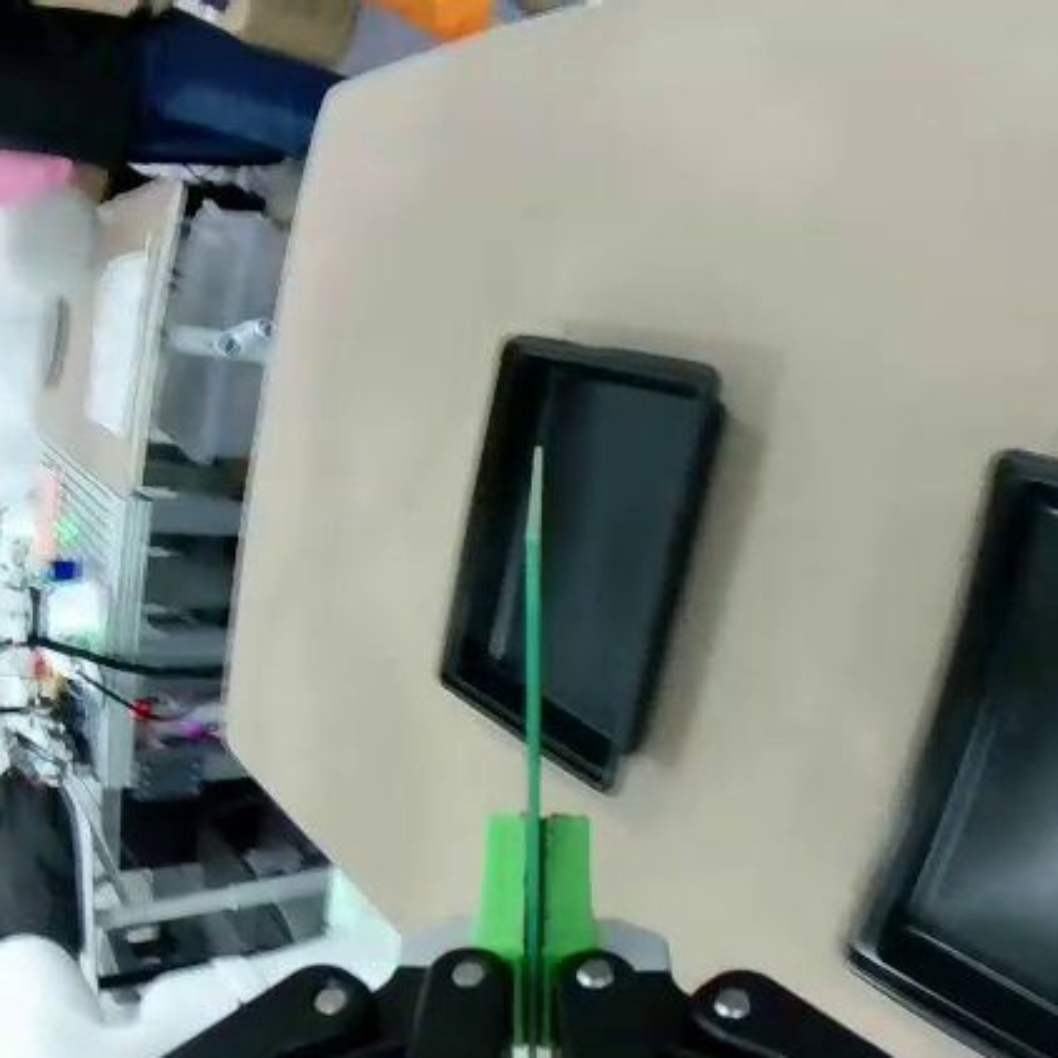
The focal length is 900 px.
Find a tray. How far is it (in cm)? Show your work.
Location: (625, 419)
Edges: (544, 718), (619, 352)
Span in the image = √((619 - 544)² + (718 - 352)²) = 374 px
Real span ≈ 18.4 cm
Distance from the camera = focal length · real span / span in the image = 900 · 18.4 / 374 = 44.3 cm
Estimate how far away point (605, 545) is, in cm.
42.9
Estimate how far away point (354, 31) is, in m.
2.48
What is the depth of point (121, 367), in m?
1.54
